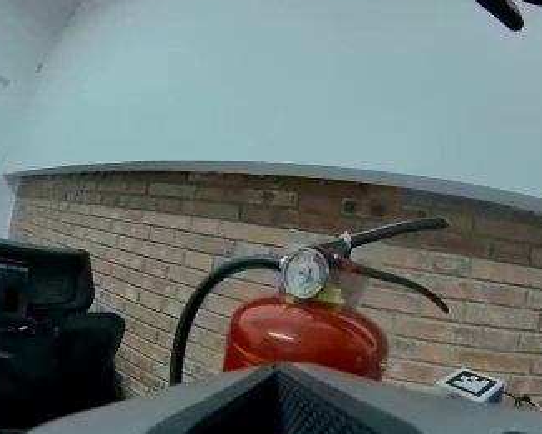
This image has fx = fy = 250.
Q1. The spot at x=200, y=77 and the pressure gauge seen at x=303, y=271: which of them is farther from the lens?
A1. I think the spot at x=200, y=77.

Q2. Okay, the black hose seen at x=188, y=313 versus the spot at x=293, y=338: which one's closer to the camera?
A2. The spot at x=293, y=338 is closest.

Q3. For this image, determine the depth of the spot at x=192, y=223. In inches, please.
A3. About 32.9 in from the camera.

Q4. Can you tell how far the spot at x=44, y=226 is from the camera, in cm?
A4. Around 119.0 cm.

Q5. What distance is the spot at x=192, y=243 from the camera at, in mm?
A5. The camera is 818 mm from the spot at x=192, y=243.

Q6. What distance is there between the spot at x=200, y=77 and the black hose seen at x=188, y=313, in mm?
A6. Straight line: 800 mm.

